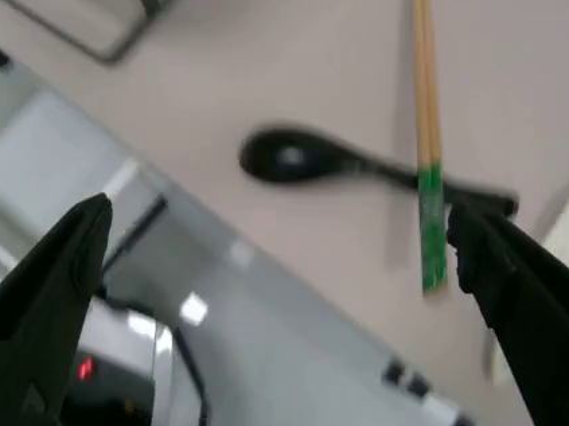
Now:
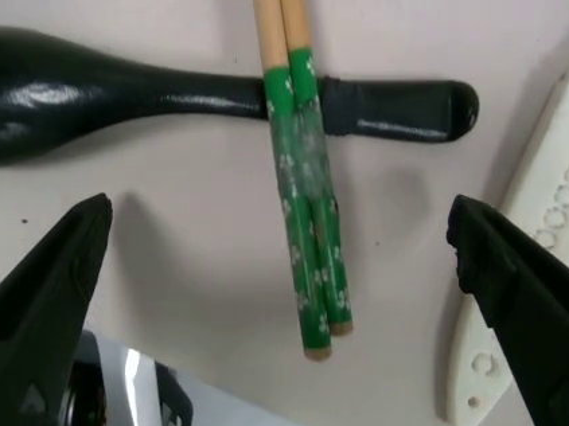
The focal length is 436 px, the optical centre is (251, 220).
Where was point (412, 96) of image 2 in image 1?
[481, 194]
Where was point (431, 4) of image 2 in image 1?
[494, 154]
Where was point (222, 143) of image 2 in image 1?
[378, 200]
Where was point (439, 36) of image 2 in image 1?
[497, 170]
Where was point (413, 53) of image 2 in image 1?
[483, 176]
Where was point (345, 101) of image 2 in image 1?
[446, 190]
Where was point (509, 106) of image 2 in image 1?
[533, 212]
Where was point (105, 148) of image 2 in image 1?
[318, 191]
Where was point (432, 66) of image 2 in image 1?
[492, 184]
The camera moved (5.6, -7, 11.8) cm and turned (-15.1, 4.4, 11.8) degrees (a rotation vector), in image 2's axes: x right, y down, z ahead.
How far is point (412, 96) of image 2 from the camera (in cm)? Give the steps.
Same point in image 1: (481, 194)
Lens distortion: small
With the camera's turn undone = (481, 194) rotated by (15.1, -4.4, -11.8) degrees = (431, 32)
Disparity in y = 32 - 96 = -64 px
Pixels from centre = 32 - 220 = -188 px
Depth = (focal length * move down - pixels from centre * move ahead) / disparity = (436 * (-7) - (-188) * 11.8) / (-64) = (-3052 - (-2218.4)) / (-64) = -833.6 / (-64) = 13.0 cm
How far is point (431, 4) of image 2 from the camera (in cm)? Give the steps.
Same point in image 1: (494, 154)
Lens distortion: small
With the camera's turn undone = (494, 154) rotated by (15.1, -4.4, -11.8) degrees = (441, -15)
Disparity in y = -15 - 4 = -19 px
Pixels from centre = -15 - 220 = -235 px
Depth = (focal length * move down - pixels from centre * move ahead) / disparity = (436 * (-7) - (-235) * 11.8) / (-19) = (-3052 - (-2773)) / (-19) = -279 / (-19) = 14.7 cm
